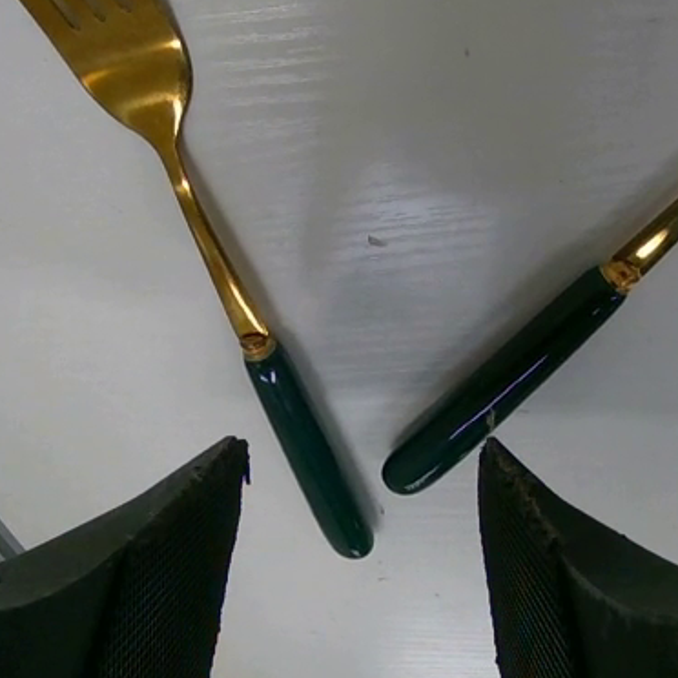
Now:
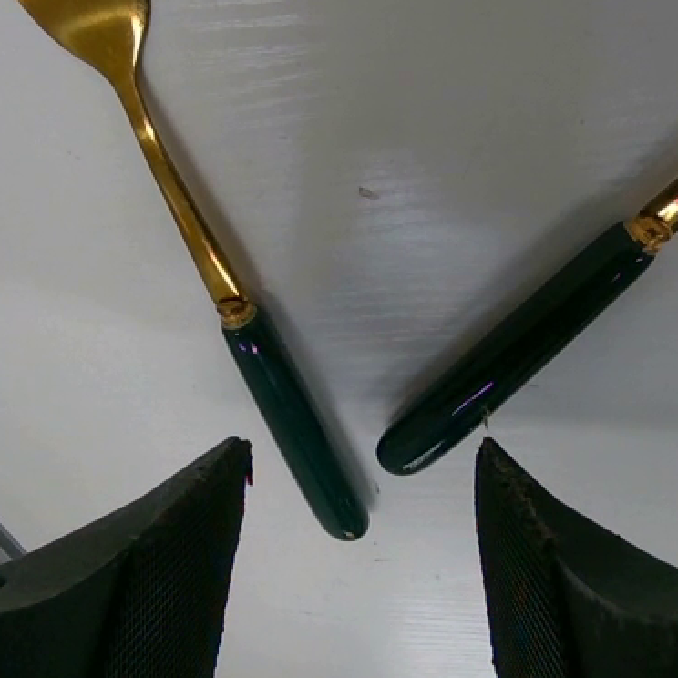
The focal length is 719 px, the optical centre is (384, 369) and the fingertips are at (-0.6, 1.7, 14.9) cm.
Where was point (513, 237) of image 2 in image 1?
[504, 278]
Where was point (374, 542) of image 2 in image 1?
[379, 561]
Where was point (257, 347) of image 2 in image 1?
[276, 377]
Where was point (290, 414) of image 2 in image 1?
[303, 438]
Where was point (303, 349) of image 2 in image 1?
[315, 378]
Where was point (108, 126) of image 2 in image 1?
[146, 180]
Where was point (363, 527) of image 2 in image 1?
[369, 546]
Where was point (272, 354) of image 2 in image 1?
[288, 384]
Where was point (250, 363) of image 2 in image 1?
[269, 392]
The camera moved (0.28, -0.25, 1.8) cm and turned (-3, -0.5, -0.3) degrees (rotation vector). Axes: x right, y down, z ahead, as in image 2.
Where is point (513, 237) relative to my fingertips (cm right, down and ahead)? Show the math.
In image 1: (504, 278)
Lens distortion: small
With the camera's turn undone = (504, 278) rotated by (3, 0.5, 0.3) degrees = (512, 240)
Shift in y = 240 - 237 = 3 px, too small to triangulate
Depth by eye ≈ 13.8 cm
Right of the camera = (x - centre x) × depth / focal length = (513 - 384) × 13.8 / 719 = 2.5 cm
Down from the camera = (y - centre y) × depth / focal length = (237 - 369) × 13.8 / 719 = -2.5 cm
Offset = (right, down, depth) - fingertips = (2.5, -2.5, 13.8) - (-0.6, 1.7, 14.9) = (3.1, -4.2, -1.1) cm
Is that point where the fingertips would close? no
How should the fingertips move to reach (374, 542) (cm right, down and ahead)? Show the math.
In image 1: (379, 561)
Lens distortion: small
With the camera's turn undone = (379, 561) rotated by (3, 0.5, 0.3) degrees = (384, 521)
Shift in y = 521 - 542 = -21 px
Pixels from centre = 521 - 369 = 152 px
Depth = (focal length × move down - pixels from centre × move ahead) / shift = (719 × (-0.25) - 152 × 1.8) / (-21) = (-179.75 - 273.6) / (-21) = -453.35 / (-21) = 21.6 cm
Right of the camera = (x - centre x) × depth / focal length = (374 - 384) × 21.6 / 719 = -0.3 cm
Down from the camera = (y - centre y) × depth / focal length = (542 - 369) × 21.6 / 719 = 5.2 cm
Offset = (right, down, depth) - fingertips = (-0.3, 5.2, 21.6) - (-0.6, 1.7, 14.9) = (0.3, 3.5, 6.7) cm
Is that point where the fingertips would close? no
